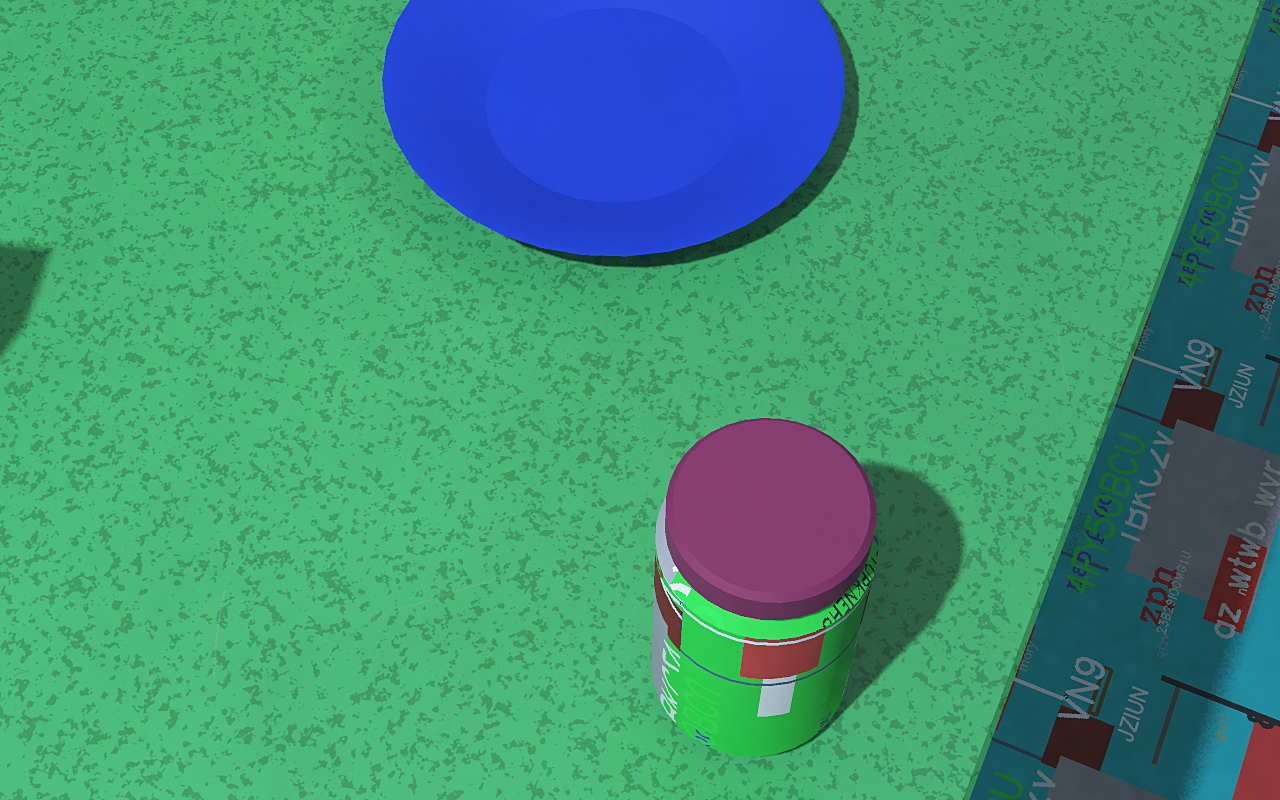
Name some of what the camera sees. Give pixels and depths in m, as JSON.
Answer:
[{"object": "jar", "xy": [760, 584], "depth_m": 0.516}]

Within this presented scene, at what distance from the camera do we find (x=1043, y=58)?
2.537ft

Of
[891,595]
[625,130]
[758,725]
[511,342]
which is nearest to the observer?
[758,725]

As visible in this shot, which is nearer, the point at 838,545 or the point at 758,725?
the point at 838,545

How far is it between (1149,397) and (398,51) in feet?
3.413

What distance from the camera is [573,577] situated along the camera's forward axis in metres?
0.643

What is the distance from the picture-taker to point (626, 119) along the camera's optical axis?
748 mm

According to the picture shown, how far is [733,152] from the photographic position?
738mm

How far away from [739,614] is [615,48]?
1.050ft

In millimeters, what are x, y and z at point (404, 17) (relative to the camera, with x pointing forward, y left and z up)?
(752, 94, 153)

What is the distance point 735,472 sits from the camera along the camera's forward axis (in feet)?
1.755

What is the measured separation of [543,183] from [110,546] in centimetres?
21.4

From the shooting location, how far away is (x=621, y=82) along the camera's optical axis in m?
0.759

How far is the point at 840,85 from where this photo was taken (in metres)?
0.735

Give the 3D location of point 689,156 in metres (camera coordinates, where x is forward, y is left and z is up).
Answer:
(0.738, -0.019, 0.096)

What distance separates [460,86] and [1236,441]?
41.04 inches

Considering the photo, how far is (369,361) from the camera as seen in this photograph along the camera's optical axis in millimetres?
690

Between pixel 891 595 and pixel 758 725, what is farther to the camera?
pixel 891 595
